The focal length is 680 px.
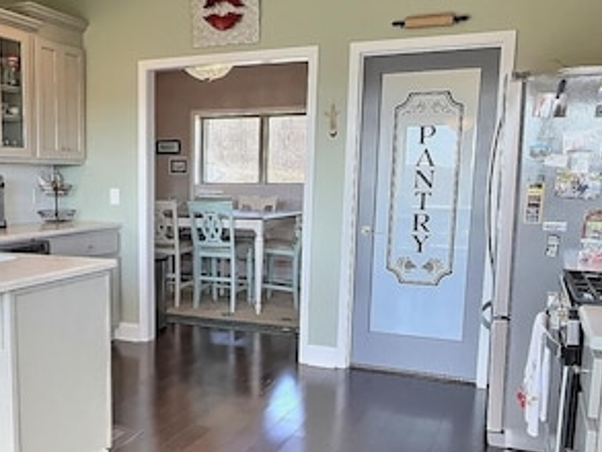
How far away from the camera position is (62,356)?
2.46m

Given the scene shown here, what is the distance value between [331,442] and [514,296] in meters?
1.08

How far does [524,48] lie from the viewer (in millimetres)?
4255

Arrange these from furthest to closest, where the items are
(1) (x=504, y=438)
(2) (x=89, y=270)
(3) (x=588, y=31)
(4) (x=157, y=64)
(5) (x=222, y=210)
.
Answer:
(5) (x=222, y=210)
(4) (x=157, y=64)
(3) (x=588, y=31)
(1) (x=504, y=438)
(2) (x=89, y=270)

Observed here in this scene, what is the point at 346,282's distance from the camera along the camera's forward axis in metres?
4.60

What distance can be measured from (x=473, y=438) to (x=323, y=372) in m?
1.22

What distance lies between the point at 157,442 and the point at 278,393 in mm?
1022

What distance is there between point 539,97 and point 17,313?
7.95 ft

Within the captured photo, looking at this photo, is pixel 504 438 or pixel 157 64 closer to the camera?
pixel 504 438

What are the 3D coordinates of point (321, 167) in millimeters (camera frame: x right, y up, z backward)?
(112, 378, -4624)

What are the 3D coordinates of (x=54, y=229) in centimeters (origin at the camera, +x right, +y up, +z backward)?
(-171, -2, -451)

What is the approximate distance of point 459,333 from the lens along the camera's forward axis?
447 cm

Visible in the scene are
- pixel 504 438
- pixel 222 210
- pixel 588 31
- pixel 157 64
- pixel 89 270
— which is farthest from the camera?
pixel 222 210

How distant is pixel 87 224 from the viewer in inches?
193

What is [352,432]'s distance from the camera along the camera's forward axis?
3431 millimetres

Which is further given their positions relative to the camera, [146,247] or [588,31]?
[146,247]

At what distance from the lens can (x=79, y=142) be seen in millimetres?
5123

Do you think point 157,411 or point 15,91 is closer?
point 157,411

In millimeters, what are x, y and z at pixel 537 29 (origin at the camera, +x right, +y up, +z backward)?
(1287, 1088, -4237)

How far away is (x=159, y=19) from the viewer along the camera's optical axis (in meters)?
4.94

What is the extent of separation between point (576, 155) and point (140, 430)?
2366 millimetres

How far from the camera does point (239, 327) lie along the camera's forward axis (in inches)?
221

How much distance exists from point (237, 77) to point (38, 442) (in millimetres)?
6559
